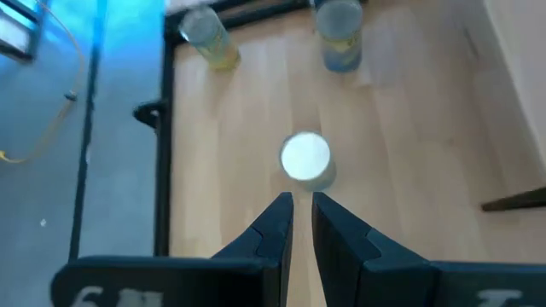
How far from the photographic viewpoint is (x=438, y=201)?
1.266 ft

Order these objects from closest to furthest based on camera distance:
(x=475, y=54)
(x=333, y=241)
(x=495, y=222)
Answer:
(x=333, y=241) < (x=495, y=222) < (x=475, y=54)

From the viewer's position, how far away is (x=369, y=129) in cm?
44.0

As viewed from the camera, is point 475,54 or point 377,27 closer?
point 475,54

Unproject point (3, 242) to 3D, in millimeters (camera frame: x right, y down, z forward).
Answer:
(-1688, 535, 1702)

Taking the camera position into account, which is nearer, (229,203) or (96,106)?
(229,203)

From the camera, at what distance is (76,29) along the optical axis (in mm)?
2136

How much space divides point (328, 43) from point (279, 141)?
17.5 cm

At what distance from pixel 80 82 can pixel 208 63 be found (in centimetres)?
191.4

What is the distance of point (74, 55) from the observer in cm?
205.0

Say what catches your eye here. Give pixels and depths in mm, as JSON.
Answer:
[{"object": "white-topped can", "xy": [305, 158], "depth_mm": 352}]

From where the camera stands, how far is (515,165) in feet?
1.216

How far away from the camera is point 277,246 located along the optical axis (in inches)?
2.48

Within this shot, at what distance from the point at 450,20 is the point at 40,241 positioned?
86.00 inches

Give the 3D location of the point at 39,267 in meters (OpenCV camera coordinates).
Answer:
(-1.359, 0.639, 1.575)

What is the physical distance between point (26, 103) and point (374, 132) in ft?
8.505

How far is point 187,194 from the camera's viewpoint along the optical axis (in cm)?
50.0

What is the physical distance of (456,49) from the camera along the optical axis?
43.5cm
